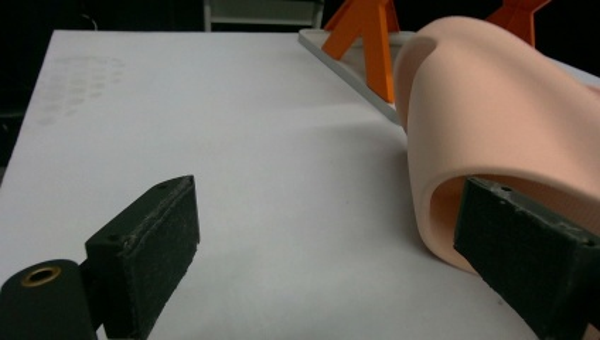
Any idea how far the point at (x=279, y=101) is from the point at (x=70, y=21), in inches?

about 53.0 in

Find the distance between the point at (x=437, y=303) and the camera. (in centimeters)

about 15.6 cm

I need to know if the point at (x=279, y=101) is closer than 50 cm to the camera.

yep

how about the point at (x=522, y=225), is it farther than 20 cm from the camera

nope

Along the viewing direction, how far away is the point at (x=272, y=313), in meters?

about 0.140 m

